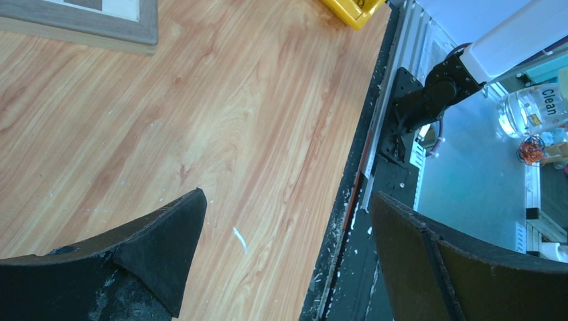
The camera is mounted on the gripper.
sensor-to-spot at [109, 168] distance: 286 mm.
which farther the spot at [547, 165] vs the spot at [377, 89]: The spot at [547, 165].
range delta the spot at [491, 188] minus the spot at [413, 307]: 551 mm.
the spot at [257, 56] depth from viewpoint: 405 mm.
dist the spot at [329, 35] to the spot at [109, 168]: 390 mm.
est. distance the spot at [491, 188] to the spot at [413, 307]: 691 mm.
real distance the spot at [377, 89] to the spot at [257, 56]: 242 mm.
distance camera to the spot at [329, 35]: 489 mm.
